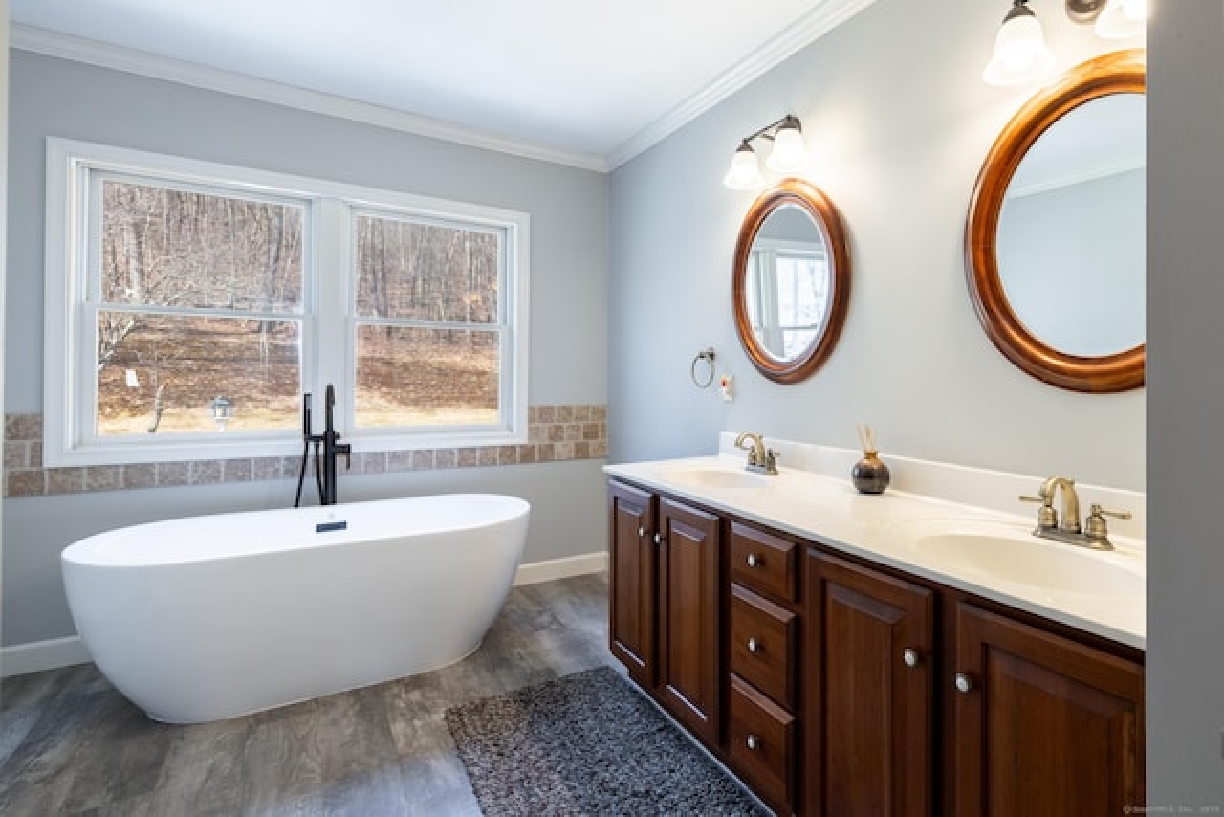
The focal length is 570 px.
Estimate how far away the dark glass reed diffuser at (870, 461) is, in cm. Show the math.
Opposite edges: (867, 424), (867, 494)
True size ≈ 22.9 cm
Apparent size = 494 - 424 = 70 px
Distance from the camera = focal length * true size / apparent size = 570 * 22.9 / 70 = 186.5 cm
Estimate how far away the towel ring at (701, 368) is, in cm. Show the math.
Opposite edges: (703, 349), (702, 389)
True size ≈ 20.0 cm
Apparent size = sqrt((703 - 702)^2 + (389 - 349)^2) = 40 px
Distance from the camera = focal length * true size / apparent size = 570 * 20.0 / 40 = 285.0 cm
